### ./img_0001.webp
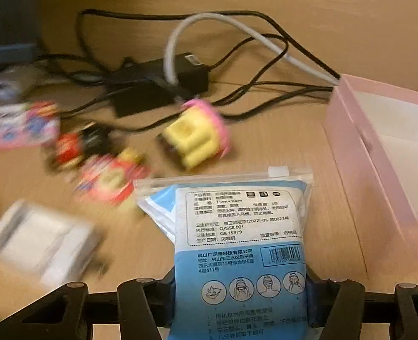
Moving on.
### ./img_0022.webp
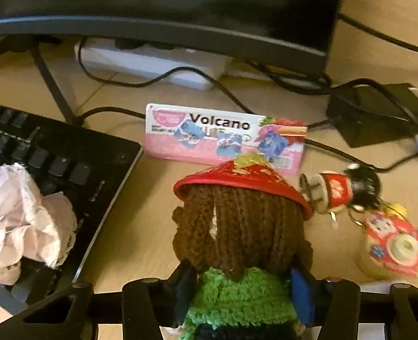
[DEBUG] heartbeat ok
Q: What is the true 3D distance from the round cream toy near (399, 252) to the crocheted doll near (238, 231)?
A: 12.5 cm
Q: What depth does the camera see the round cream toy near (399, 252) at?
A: 17.6 cm
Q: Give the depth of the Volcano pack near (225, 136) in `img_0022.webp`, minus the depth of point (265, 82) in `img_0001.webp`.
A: -13.0 cm
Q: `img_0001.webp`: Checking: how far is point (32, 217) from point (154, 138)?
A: 13.8 cm
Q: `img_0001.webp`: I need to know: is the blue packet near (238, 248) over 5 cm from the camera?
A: yes
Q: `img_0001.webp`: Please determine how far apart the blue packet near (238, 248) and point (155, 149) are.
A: 19.3 cm
